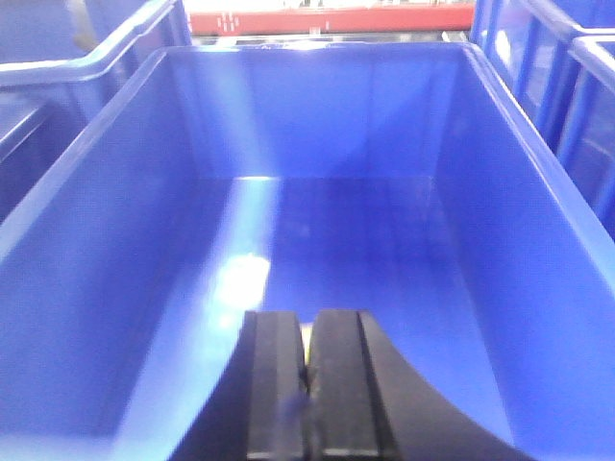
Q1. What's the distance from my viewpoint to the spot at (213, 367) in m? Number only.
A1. 0.393

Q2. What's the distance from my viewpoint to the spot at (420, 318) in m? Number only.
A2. 0.428

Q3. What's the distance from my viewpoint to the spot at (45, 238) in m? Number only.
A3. 0.303

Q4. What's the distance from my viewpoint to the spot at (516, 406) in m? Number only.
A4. 0.344

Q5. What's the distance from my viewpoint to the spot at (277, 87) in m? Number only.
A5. 0.556

